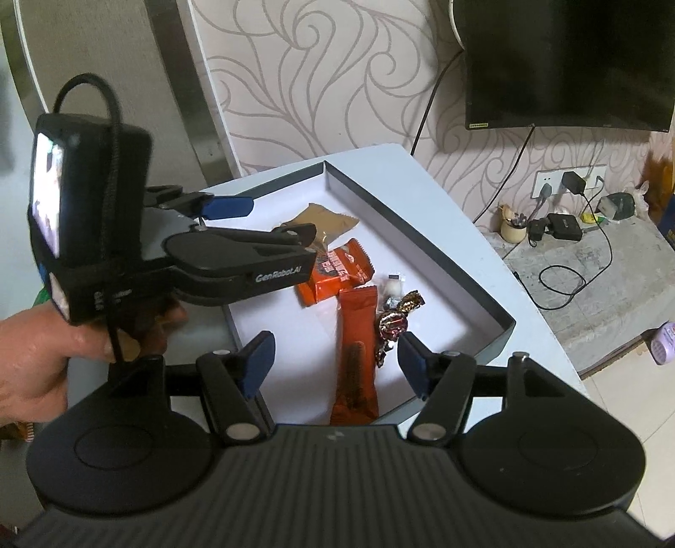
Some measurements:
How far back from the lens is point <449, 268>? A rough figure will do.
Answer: Estimated at 9 in.
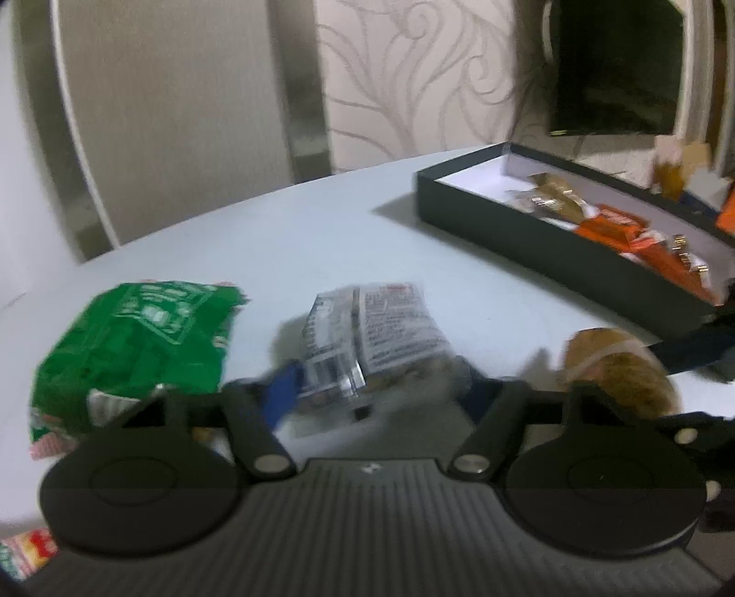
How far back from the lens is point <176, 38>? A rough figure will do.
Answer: Estimated at 11 in.
